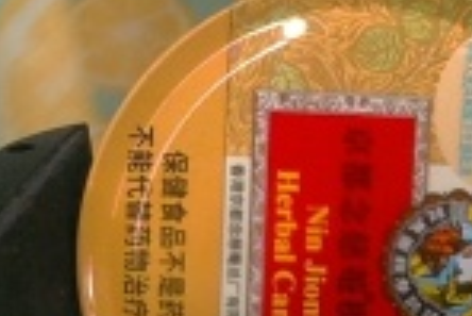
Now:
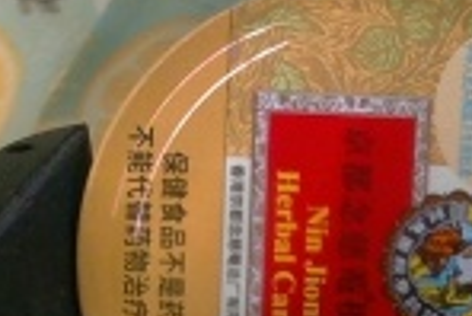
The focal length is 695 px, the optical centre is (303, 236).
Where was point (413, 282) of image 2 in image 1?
moved
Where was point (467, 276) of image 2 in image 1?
moved
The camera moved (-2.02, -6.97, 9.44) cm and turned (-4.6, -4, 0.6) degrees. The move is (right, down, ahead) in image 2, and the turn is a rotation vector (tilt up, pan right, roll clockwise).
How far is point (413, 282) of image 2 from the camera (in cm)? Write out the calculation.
Same point in image 1: it moved, so can't triangulate
Depth ≈ 7.7 cm
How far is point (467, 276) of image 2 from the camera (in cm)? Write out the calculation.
Same point in image 1: it moved, so can't triangulate
Depth ≈ 7.7 cm
